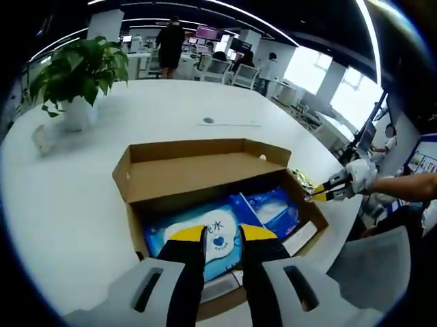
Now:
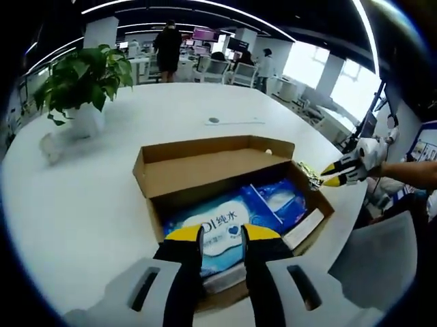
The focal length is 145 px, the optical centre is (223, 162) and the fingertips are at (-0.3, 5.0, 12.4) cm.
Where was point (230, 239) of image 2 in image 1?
[215, 250]
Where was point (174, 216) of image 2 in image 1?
[156, 222]
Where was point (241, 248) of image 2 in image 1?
[226, 260]
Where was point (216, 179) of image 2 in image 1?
[205, 185]
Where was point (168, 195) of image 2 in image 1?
[151, 200]
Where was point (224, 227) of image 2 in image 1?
[208, 238]
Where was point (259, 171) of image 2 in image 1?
[252, 178]
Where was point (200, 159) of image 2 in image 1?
[190, 161]
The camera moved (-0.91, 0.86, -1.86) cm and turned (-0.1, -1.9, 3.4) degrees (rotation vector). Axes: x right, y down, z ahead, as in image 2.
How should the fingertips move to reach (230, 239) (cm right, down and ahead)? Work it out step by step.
Same point in image 1: (215, 250)
Lens distortion: too large to triangulate
Depth ≈ 19.7 cm
Right of the camera ≈ 1.0 cm
Down from the camera ≈ 11.7 cm
Offset = (right, down, depth) - fingertips = (1.0, 11.7, 19.7) - (-0.3, 5.0, 12.4) = (1.3, 6.7, 7.3) cm
If I closed now, would that point be between the fingertips? no
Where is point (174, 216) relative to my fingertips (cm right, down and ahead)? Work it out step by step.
Same point in image 1: (156, 222)
Lens distortion: too large to triangulate
Depth ≈ 20.6 cm
Right of the camera ≈ -7.7 cm
Down from the camera ≈ 8.5 cm
Offset = (right, down, depth) - fingertips = (-7.7, 8.5, 20.6) - (-0.3, 5.0, 12.4) = (-7.4, 3.5, 8.2) cm
If I closed now, would that point be between the fingertips? no
